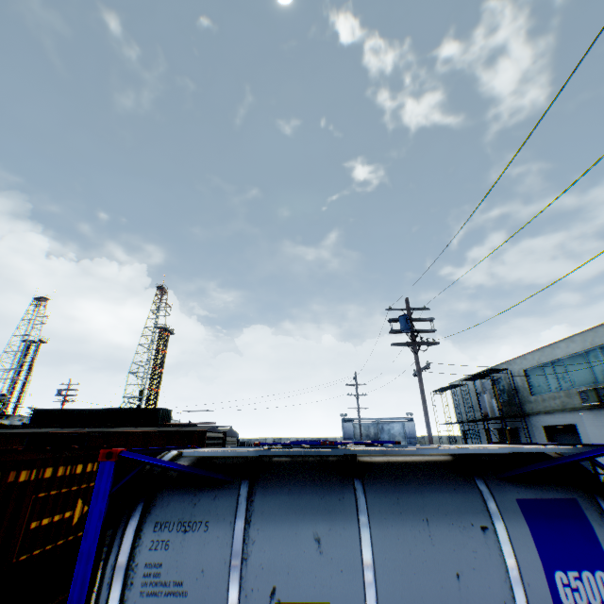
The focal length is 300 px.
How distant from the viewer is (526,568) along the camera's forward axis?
134 inches

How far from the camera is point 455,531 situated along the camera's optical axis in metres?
3.62

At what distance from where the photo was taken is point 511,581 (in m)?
3.37

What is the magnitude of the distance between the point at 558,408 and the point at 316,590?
29412mm

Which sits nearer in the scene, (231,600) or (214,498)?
(231,600)

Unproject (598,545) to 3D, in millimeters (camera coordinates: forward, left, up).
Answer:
(3521, -3461, -2834)

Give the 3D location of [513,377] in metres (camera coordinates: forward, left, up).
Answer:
(29.12, -20.43, -7.33)

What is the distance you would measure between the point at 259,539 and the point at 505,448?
3.38 meters

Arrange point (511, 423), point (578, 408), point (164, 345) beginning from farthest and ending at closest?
point (164, 345) → point (511, 423) → point (578, 408)

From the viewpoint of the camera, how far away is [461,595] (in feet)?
10.9

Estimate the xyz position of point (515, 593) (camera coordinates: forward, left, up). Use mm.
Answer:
(3324, -2353, -3205)

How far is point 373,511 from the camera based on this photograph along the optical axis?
12.4 feet

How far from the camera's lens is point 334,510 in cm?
379

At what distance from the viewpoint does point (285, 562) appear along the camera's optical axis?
11.4 ft

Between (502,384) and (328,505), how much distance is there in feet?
113

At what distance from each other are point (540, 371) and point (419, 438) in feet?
87.8

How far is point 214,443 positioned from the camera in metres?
14.5

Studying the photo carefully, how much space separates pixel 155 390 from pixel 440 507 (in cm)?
6890

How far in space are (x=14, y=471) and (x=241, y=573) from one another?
4.68 m

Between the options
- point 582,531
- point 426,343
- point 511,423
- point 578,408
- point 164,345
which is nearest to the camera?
point 582,531

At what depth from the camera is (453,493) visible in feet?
12.8

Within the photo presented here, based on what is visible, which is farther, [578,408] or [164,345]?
[164,345]

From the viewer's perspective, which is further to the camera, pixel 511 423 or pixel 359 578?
pixel 511 423
